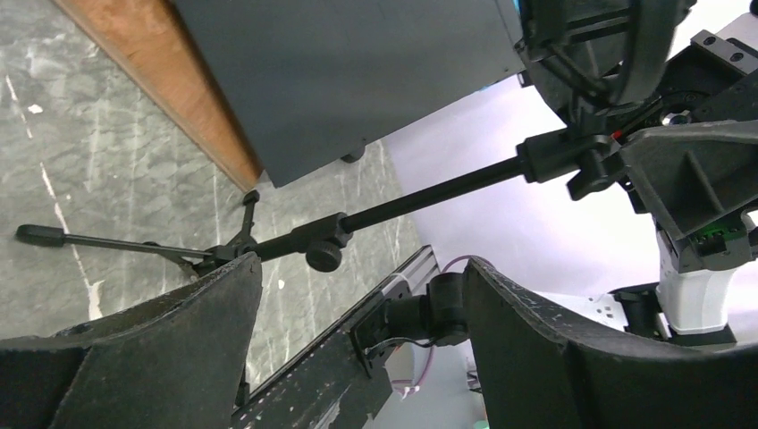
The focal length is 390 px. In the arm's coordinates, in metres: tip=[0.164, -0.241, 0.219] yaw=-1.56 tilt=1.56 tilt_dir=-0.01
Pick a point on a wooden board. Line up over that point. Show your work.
Wooden board: at (132, 27)
Where the gripper would land: (73, 347)
Gap right in the picture ≈ -0.079 m (measured in the arm's xy plane; from this camera angle, the point appears right of the landing spot)
Gap up in the picture ≈ 0.240 m
Picture right, in the arm's axes = (cos(yaw), sin(yaw)) = (cos(-1.56), sin(-1.56)) = (0.011, -1.000)
Picture up, in the arm's axes = (-sin(yaw), cos(yaw)) = (1.000, 0.011)
Move = gap right × picture right + gap up × picture up = -0.079 × (0.011, -1.000) + 0.240 × (1.000, 0.011) = (0.239, 0.082) m
Target = tip + move = (0.164, -0.241) + (0.239, 0.082) = (0.403, -0.159) m
Length of the move = √(0.239² + 0.082²) = 0.253 m
Lined up already (within 0.02 m)? 0.253 ≥ 0.02, so no
